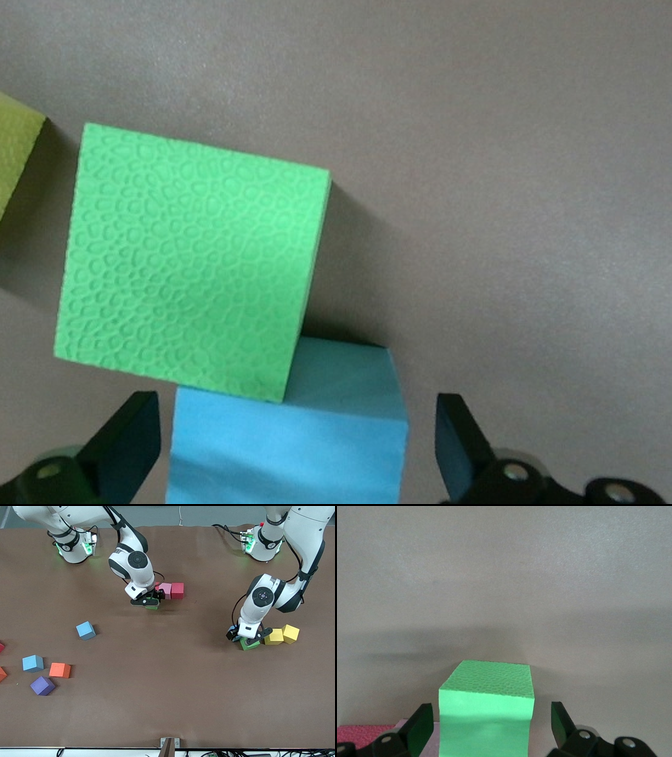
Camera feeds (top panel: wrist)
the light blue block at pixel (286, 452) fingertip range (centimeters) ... 4.5
